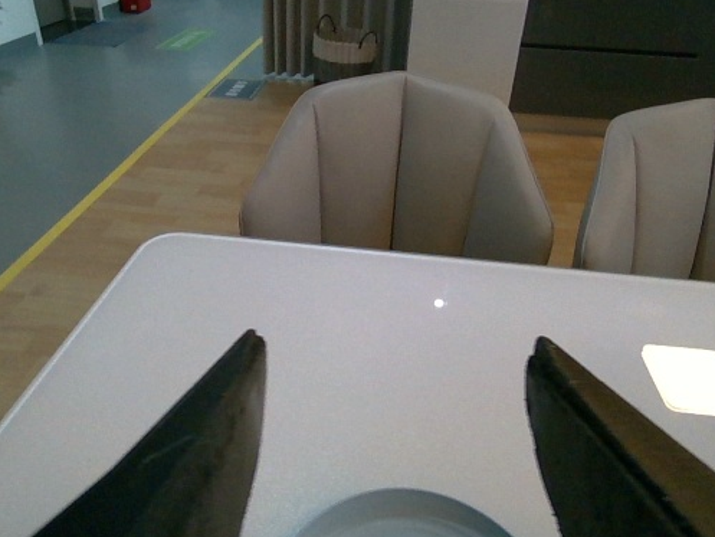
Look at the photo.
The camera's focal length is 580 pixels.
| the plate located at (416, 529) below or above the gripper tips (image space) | Below |
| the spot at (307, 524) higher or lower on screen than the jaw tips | Lower |
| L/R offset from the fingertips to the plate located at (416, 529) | Right 47 millimeters |
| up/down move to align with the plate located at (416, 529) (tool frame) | Down 338 millimeters |
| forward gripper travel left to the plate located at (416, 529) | 181 millimeters |
